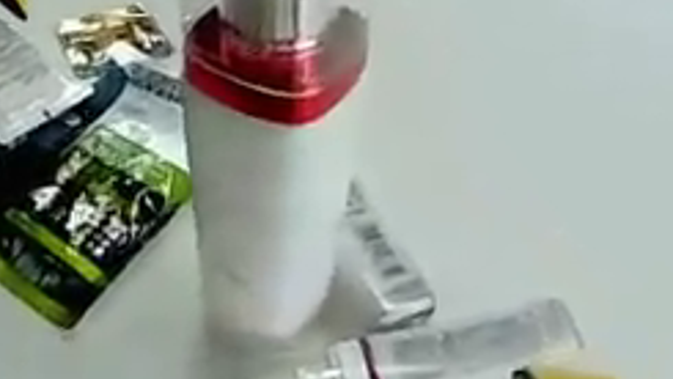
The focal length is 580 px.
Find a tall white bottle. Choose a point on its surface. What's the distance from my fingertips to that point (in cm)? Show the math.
Where the fingertips would meet: at (301, 358), depth ≈ 12.8 cm
Tall white bottle: at (273, 39), depth ≈ 12.2 cm
Forward = object depth - fingertip depth = 12.2 - 12.8 = -0.6 cm
Right of the fingertips ≈ -0.7 cm
Down from the fingertips ≈ -7.3 cm
Straight-line distance = √(forward² + right² + down²) = √((-0.6)² + (-0.7)² + (-7.3)²) = 7.4 cm
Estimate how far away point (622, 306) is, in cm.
21.1
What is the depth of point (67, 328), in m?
0.210
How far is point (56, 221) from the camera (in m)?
0.246
